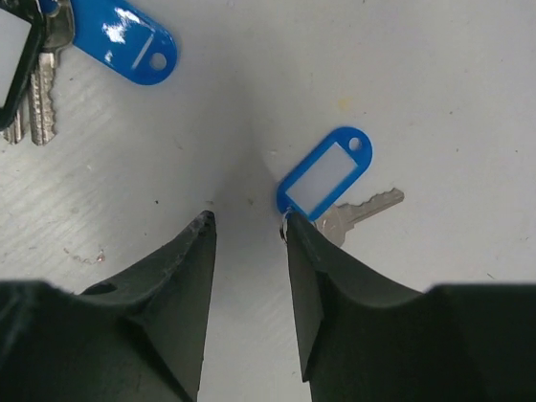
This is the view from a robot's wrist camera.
To group a napkin with the blue tag near (114, 33), which side of the photo, left or right, should it be placed on?
Answer:
Left
Swinging the camera left or right would put the blue tag near (114, 33) closer to the centre of view. Which is it?
Answer:
Left
